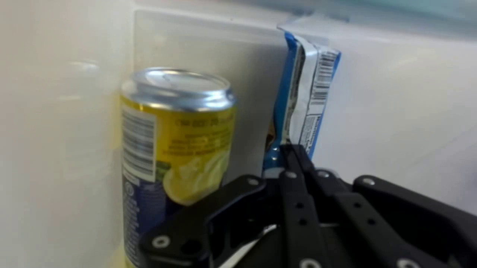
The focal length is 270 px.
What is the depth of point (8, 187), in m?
0.173
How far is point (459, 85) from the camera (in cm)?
23.2
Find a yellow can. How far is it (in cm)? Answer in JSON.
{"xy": [179, 149], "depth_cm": 12.4}
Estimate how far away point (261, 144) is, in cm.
20.5
